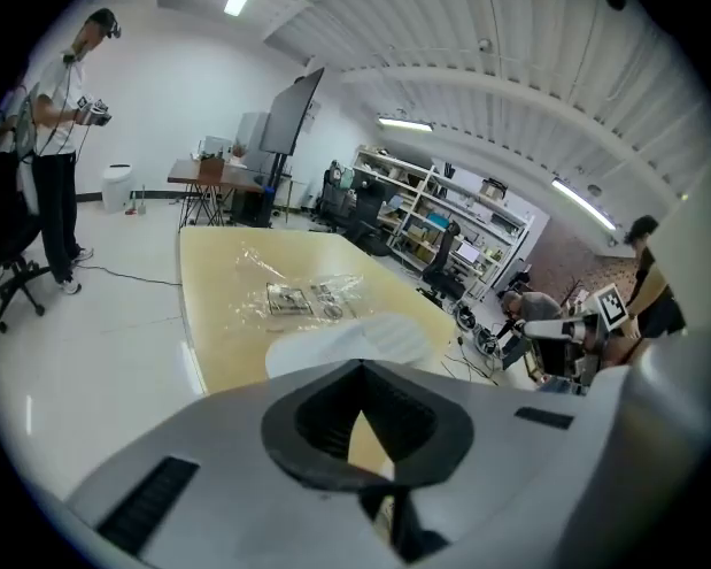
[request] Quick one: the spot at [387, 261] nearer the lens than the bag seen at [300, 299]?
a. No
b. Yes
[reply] a.
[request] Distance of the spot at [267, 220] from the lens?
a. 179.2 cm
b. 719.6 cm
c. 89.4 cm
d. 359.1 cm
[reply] a.
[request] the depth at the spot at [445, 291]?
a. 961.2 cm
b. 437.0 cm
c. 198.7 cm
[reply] c.
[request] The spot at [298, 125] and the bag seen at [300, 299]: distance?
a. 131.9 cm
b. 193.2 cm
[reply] a.
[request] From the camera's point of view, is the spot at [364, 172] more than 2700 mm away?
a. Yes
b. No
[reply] a.
